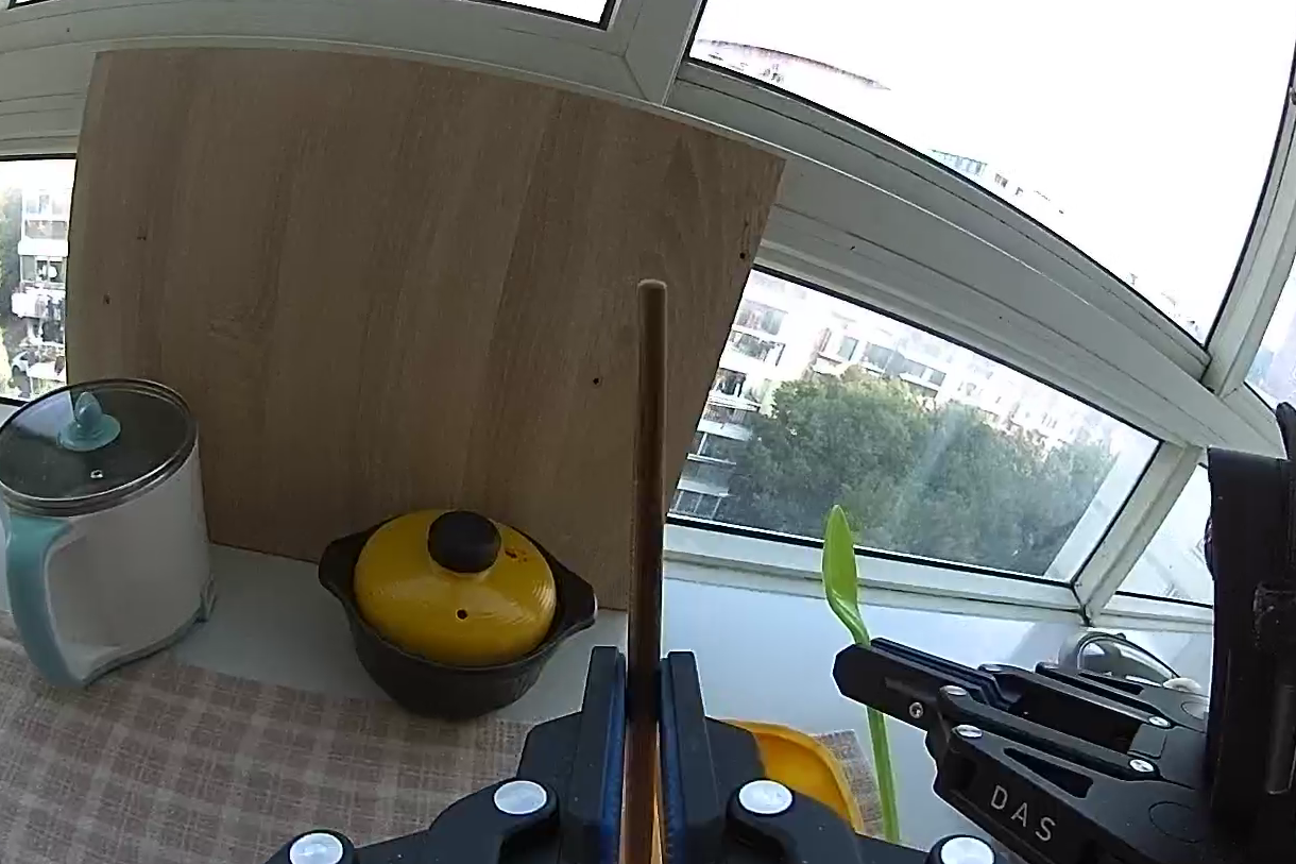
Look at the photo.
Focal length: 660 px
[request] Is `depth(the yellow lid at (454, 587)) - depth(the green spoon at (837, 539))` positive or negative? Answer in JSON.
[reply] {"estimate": "positive"}
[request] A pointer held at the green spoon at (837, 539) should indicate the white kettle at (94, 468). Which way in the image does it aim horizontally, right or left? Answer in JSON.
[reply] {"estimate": "left"}
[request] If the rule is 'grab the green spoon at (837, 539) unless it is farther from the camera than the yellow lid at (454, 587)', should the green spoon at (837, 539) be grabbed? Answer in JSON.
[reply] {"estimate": "yes"}
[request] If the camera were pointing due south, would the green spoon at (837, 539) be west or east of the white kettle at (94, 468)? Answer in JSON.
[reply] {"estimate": "west"}
